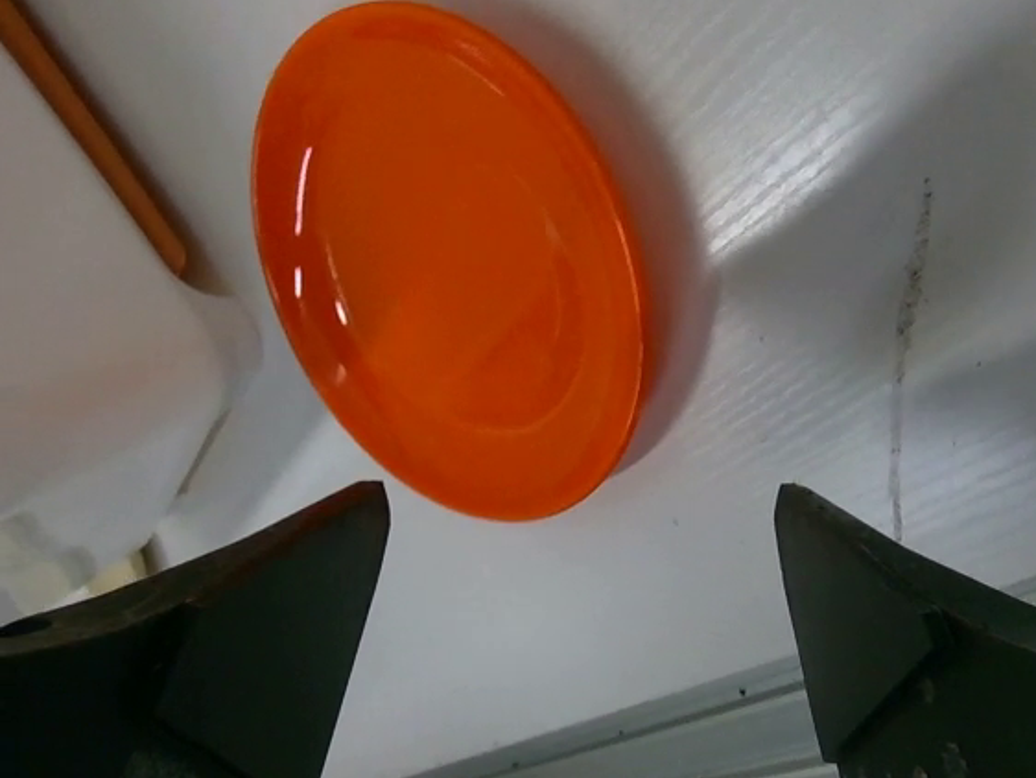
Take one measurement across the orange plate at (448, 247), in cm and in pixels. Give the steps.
Real size ≈ 14.5 cm
Edge pixels: (330, 18), (572, 502)
Size in the image = √((572 - 330)² + (502 - 18)²) = 541 px
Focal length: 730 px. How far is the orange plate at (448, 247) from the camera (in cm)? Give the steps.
Distance = focal length × real size / size in the image = 730 × 14.5 / 541 = 19.6 cm
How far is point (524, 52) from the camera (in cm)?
17.4
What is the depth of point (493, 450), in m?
0.235
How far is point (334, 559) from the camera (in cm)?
12.1
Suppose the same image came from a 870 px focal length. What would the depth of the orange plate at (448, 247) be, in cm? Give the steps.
Distance = focal length × real size / size in the image = 870 × 14.5 / 541 = 23.3 cm
